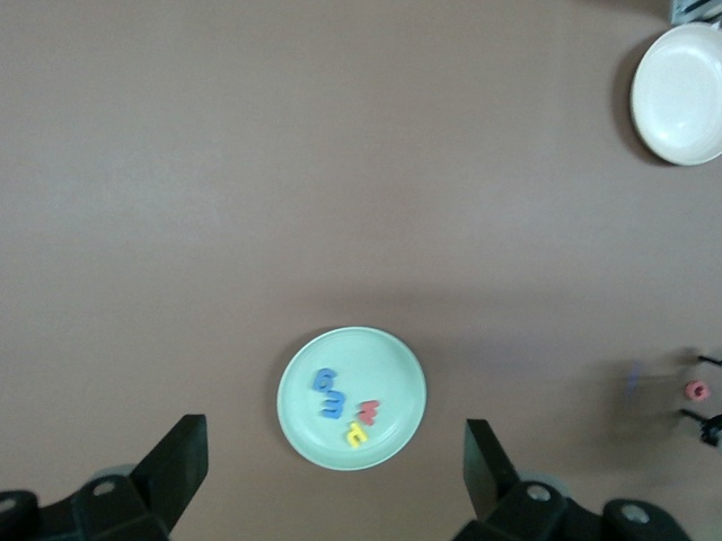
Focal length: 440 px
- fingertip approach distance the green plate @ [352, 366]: 17.0in
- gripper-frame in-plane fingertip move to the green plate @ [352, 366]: 0.3in to the left, then 4.0in down
